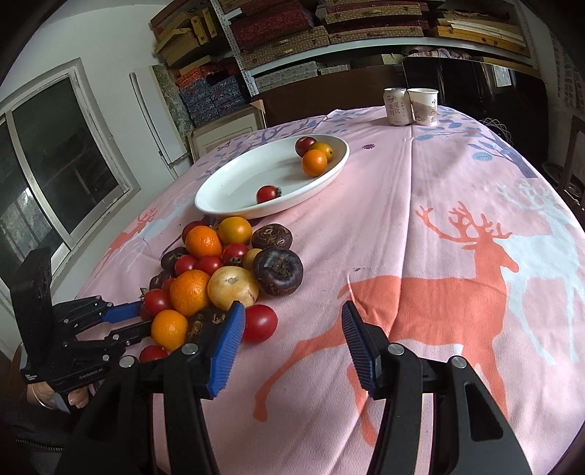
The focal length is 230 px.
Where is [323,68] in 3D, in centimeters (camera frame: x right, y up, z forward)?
(17.1, 105.9, 99.7)

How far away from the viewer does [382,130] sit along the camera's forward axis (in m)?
0.418

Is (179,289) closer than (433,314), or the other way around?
(433,314)

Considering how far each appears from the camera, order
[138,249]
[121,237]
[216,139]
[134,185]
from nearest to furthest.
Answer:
[138,249] < [121,237] < [134,185] < [216,139]

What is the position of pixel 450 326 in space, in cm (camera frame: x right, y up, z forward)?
(10.4, -5.1, 11.7)

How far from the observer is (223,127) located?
131.0 centimetres

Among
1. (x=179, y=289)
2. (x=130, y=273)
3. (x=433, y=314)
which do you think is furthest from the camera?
(x=130, y=273)

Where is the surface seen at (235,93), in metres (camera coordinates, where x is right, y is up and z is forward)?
(-0.405, 1.071, 1.242)

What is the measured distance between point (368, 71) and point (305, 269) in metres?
1.243

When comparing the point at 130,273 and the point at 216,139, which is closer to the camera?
the point at 130,273

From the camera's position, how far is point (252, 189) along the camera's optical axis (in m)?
0.356

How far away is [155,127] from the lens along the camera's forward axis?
3.926 feet

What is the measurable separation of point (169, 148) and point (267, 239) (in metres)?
1.617

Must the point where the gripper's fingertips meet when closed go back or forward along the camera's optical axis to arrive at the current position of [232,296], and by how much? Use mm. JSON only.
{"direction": "forward", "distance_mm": 41}

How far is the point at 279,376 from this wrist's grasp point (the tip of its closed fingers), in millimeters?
49

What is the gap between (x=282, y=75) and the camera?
106.5 centimetres

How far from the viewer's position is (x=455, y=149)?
0.879ft

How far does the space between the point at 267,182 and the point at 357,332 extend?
0.310m

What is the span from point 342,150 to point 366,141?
12.4 cm

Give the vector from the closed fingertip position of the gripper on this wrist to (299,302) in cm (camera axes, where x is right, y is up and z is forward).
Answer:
(0.3, -0.6, 4.8)

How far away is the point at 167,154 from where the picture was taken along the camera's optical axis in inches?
53.01

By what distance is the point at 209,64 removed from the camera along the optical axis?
121.0cm

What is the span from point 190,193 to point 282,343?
0.443 meters

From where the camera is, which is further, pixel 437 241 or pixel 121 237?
pixel 121 237

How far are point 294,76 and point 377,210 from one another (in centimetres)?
129.9

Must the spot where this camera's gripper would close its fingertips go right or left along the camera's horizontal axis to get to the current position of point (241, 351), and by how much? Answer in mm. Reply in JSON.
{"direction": "left", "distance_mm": 42}

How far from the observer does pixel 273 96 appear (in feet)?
3.749
